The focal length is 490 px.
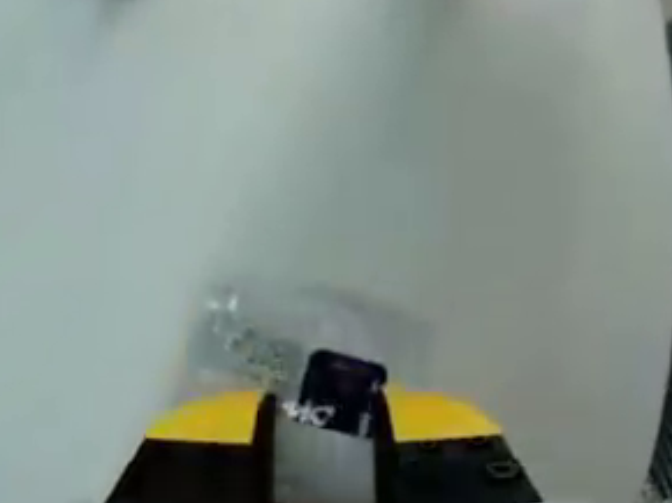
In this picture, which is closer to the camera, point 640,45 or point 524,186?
point 524,186

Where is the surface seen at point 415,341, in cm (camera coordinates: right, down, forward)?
(2.2, 2.5, 13.5)

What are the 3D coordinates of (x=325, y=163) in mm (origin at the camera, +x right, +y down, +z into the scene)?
(-3, -27, 150)

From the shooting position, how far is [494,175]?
15.0 cm

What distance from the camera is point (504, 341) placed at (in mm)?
135

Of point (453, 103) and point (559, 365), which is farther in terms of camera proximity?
point (453, 103)

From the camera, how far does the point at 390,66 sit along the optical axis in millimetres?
162

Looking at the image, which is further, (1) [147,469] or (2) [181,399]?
(2) [181,399]

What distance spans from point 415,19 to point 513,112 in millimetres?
51

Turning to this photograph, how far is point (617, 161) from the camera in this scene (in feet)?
0.51

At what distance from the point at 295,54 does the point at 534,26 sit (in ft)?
0.32

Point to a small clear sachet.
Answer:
(304, 337)

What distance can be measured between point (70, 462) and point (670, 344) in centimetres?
18.9

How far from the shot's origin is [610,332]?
136mm

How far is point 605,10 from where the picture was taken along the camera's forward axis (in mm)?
177

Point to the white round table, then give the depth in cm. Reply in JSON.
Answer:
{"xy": [96, 170], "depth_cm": 14.7}

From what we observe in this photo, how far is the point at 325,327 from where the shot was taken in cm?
13.5

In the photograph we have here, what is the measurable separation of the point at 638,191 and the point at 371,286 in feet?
0.34

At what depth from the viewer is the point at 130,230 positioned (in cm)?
14.1
